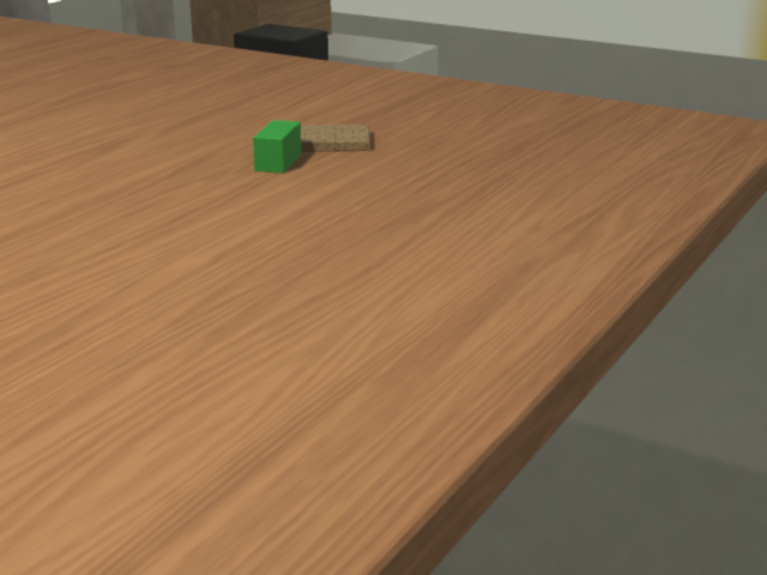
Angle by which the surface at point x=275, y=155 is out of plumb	0 degrees
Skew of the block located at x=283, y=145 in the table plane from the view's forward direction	13 degrees
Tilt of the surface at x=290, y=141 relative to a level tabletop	89 degrees
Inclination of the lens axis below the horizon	24 degrees
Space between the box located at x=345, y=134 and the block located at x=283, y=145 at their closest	4mm
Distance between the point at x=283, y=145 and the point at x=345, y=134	77mm
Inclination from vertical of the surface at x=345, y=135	89 degrees
